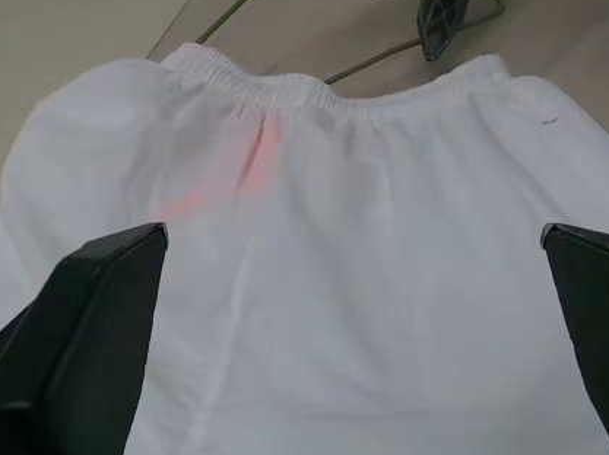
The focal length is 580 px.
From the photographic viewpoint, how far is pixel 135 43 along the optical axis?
54.7 cm

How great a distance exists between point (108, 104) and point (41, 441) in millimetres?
354

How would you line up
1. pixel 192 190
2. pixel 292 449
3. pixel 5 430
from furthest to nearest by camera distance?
pixel 192 190, pixel 292 449, pixel 5 430

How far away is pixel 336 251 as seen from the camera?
0.31 m

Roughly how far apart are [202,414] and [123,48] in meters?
0.40

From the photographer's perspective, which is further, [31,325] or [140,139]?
[140,139]

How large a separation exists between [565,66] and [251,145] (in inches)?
8.47

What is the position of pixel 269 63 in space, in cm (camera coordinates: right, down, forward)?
(-2.9, -13.4, 46.6)

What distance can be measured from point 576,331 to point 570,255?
1.3 cm

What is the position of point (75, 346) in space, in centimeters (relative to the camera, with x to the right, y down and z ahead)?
(-2.6, 1.4, 6.6)

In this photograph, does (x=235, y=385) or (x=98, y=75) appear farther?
(x=98, y=75)

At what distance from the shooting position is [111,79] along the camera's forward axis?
386 mm

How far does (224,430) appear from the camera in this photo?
26.2 centimetres

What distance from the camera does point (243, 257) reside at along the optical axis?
0.32 meters

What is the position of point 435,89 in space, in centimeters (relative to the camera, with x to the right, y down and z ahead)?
(8.4, -8.8, 36.6)

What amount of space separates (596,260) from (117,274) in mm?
72

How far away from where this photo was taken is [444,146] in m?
0.34

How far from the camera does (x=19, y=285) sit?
35.0 cm

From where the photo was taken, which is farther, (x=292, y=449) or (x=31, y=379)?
(x=292, y=449)

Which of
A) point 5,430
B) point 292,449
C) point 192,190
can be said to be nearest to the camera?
point 5,430

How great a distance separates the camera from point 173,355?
29.6 centimetres

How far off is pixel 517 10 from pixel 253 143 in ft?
0.76

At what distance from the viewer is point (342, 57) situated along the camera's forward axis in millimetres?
446
